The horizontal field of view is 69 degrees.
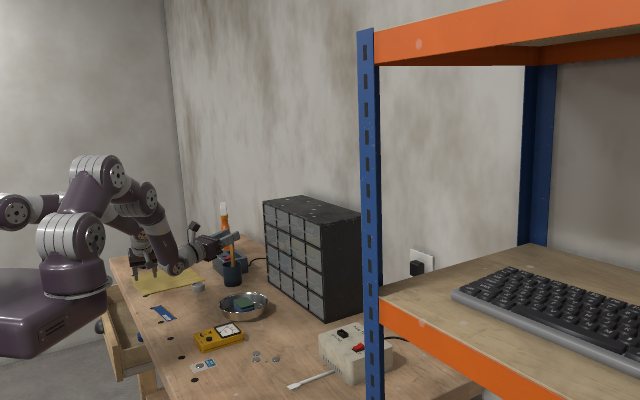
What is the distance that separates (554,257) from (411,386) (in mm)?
435

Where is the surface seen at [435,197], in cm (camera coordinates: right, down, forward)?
(27.8, -0.6, 112.6)

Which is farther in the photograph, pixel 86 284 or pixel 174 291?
pixel 174 291

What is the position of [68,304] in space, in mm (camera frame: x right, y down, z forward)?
(-496, 206, 922)

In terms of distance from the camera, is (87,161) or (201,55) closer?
(87,161)

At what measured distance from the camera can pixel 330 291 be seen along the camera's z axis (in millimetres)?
1335

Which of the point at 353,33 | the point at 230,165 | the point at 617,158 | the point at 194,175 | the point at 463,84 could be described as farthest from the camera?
the point at 194,175

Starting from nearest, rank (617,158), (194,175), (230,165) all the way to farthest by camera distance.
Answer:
(617,158)
(230,165)
(194,175)

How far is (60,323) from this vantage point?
0.899 metres

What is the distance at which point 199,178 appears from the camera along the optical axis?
2.887 metres

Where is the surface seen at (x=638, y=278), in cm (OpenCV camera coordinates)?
(48.8, 12.0, 71.6)

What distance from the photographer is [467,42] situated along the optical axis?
1.592 ft

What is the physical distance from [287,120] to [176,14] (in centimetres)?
153.6

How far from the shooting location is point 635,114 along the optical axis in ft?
2.370

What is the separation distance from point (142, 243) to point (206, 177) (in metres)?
1.222

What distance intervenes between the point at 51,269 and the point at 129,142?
2.313 m

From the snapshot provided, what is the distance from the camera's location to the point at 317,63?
4.936ft

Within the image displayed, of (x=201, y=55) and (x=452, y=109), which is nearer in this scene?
(x=452, y=109)

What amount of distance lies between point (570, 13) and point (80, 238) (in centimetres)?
89.1

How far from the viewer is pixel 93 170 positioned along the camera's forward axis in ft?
3.293

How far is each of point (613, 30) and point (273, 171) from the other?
1408 mm

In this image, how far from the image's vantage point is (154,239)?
129.4 centimetres

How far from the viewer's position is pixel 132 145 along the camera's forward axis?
120.61 inches
